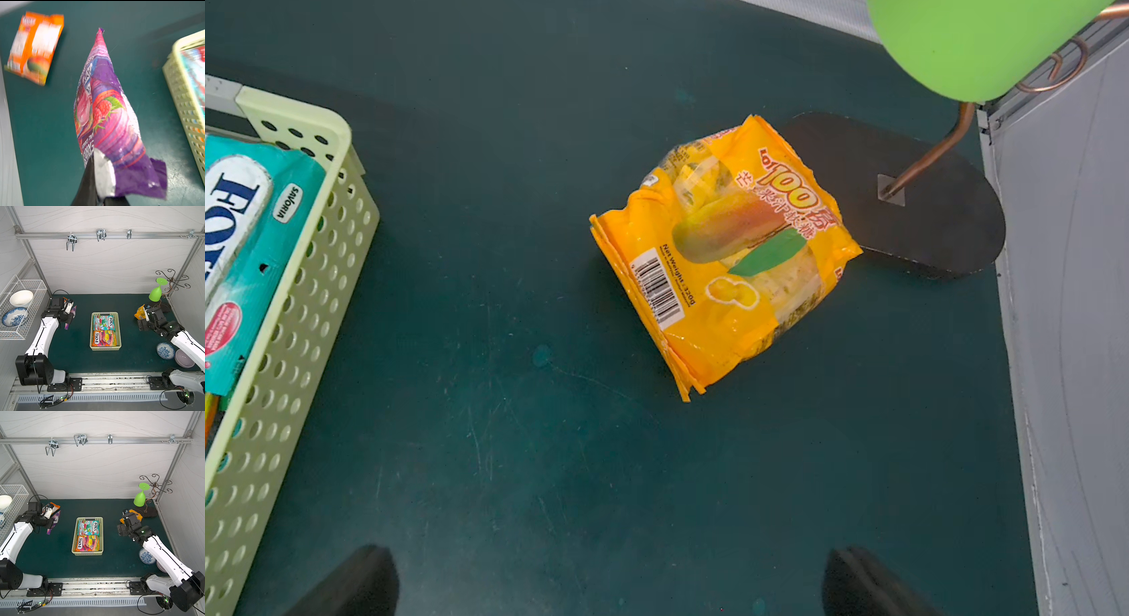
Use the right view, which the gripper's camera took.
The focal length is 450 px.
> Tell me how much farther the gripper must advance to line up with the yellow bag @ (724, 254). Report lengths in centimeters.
24.2 centimetres.
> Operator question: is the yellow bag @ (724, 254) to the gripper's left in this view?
No.
